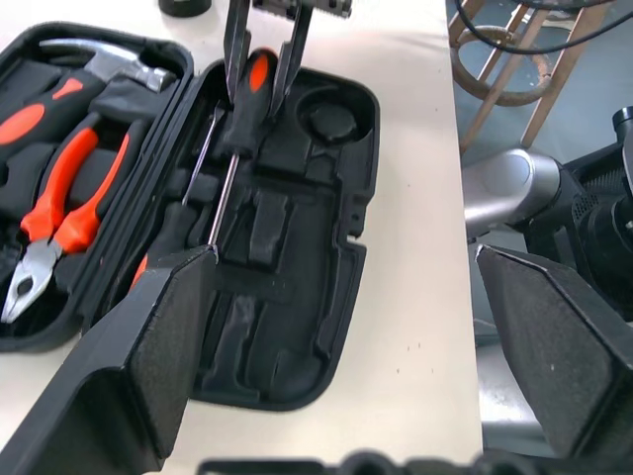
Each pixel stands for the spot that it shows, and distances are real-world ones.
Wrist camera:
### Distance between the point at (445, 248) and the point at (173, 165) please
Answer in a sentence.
My estimate is 190 millimeters.

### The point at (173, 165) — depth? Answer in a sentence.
It's roughly 252 millimeters from the lens.

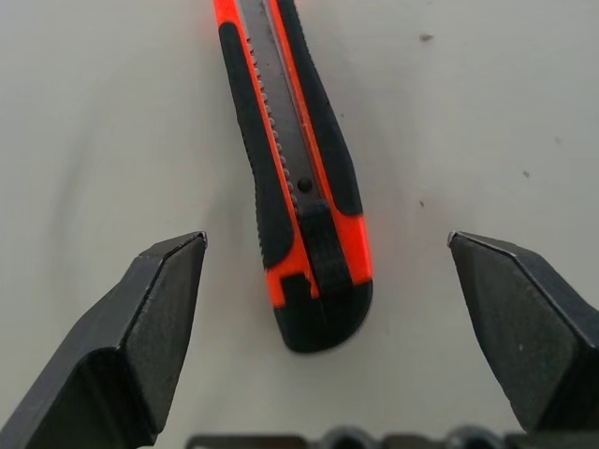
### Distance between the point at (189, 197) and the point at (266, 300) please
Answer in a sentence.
My estimate is 44 millimeters.

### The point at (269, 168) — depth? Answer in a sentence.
It's roughly 122 millimeters from the lens.

